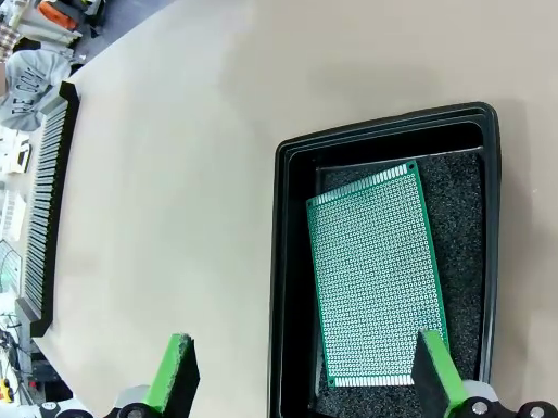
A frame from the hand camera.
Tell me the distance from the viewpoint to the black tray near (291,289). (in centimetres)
About 23.7 centimetres.
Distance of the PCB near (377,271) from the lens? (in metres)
About 0.212 metres.
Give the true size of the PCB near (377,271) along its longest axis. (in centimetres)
About 11.9 centimetres.
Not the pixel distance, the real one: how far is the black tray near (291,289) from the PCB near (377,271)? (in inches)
About 2.2 inches.
